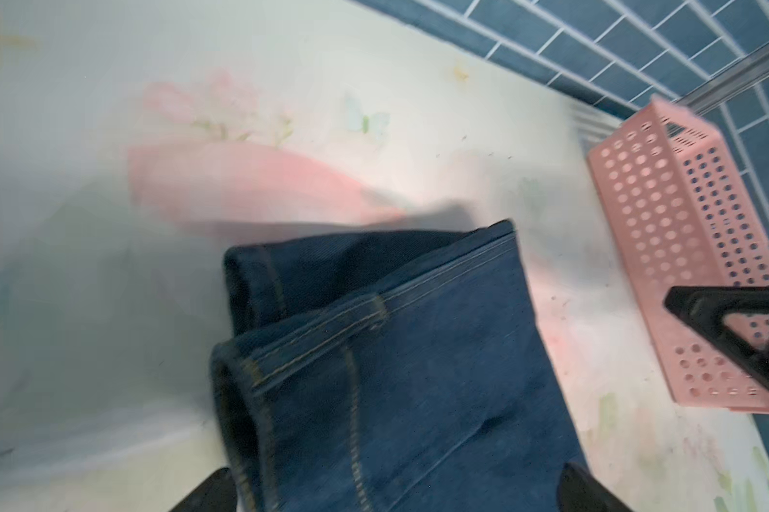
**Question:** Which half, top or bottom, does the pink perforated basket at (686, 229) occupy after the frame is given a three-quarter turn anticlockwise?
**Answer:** bottom

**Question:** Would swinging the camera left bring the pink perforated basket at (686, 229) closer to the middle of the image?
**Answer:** no

